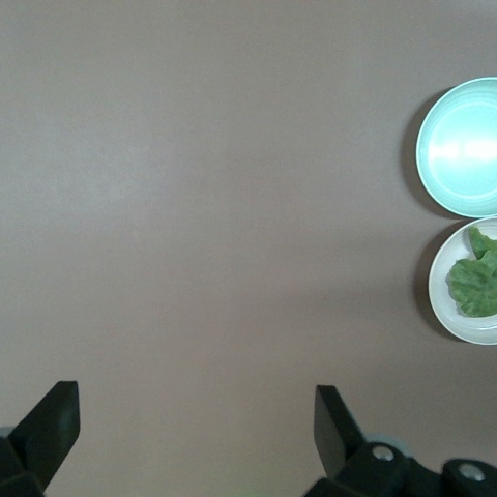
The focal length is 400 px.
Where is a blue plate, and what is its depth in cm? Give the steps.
Position in the image: (485, 135)
Opposite edges: (483, 78), (483, 216)
Size in the image = 216 - 78 = 138 px
True size: about 19.8 cm
Distance from the camera = focal length * true size / size in the image = 400 * 19.8 / 138 = 57.4 cm
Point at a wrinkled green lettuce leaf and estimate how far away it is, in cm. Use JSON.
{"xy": [485, 282], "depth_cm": 61.3}
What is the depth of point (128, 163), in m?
0.61
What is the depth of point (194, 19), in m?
0.58
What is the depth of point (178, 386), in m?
0.66
